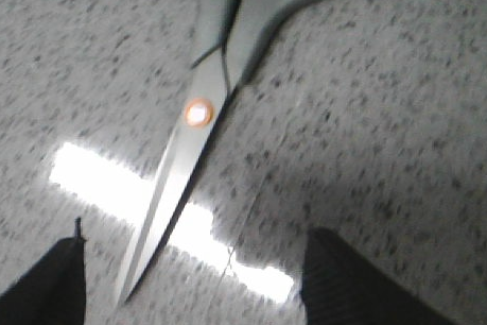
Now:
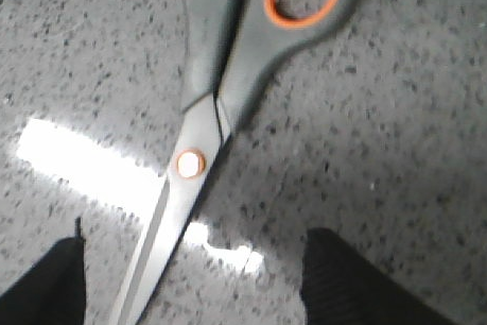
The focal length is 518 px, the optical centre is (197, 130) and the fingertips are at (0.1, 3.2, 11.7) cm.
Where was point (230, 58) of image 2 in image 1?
[238, 15]
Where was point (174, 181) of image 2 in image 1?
[183, 131]
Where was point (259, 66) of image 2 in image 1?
[265, 19]
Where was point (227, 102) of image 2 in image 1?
[234, 54]
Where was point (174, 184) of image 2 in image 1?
[182, 135]
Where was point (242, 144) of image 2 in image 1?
[248, 98]
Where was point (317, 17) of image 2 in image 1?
out of view
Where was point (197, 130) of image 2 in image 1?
[206, 82]
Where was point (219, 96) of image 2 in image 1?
[227, 50]
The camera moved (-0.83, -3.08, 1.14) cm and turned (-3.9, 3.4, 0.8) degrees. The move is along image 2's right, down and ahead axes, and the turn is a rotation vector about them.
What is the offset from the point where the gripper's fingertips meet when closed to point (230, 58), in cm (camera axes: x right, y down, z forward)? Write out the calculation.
In image 1: (238, 15)
Lens distortion: small
With the camera's turn undone = (238, 15) rotated by (3.9, -3.4, -0.8) degrees = (206, -23)
Disparity in y = -23 − 58 = -81 px
Pixels from centre = -23 − 130 = -153 px
Depth = (focal length × move down − pixels from centre × move ahead) ÷ disparity = (518 × (-3.08) − (-153) × 1.14) ÷ (-81) = (-1595.44 − (-174.42)) ÷ (-81) = -1421.02 ÷ (-81) = 17.5 cm
Right of the camera = (x − centre x) × depth ÷ focal length = (230 − 197) × 17.5 ÷ 518 = 1.1 cm
Down from the camera = (y − centre y) × depth ÷ focal length = (58 − 130) × 17.5 ÷ 518 = -2.4 cm
From the fingertips = (right, down, depth) − fingertips = (1.1, -2.4, 17.5) − (0.1, 3.2, 11.7) = (1.0, -5.6, 5.8) cm
If I closed now, would that point be between the fingertips? no
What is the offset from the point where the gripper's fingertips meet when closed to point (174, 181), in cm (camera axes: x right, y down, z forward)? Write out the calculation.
In image 1: (183, 131)
Lens distortion: small
With the camera's turn undone = (183, 131) rotated by (3.9, -3.4, -0.8) degrees = (152, 96)
Disparity in y = 96 − 181 = -85 px
Pixels from centre = 96 − 130 = -34 px
Depth = (focal length × move down − pixels from centre × move ahead) ÷ disparity = (518 × (-3.08) − (-34) × 1.14) ÷ (-85) = (-1595.44 − (-38.76)) ÷ (-85) = -1556.68 ÷ (-85) = 18.3 cm
Right of the camera = (x − centre x) × depth ÷ focal length = (174 − 197) × 18.3 ÷ 518 = -0.8 cm
Down from the camera = (y − centre y) × depth ÷ focal length = (181 − 130) × 18.3 ÷ 518 = 1.8 cm
From the fingertips = (right, down, depth) − fingertips = (-0.8, 1.8, 18.3) − (0.1, 3.2, 11.7) = (-0.9, -1.4, 6.6) cm
If I closed now, would that point be between the fingertips? no
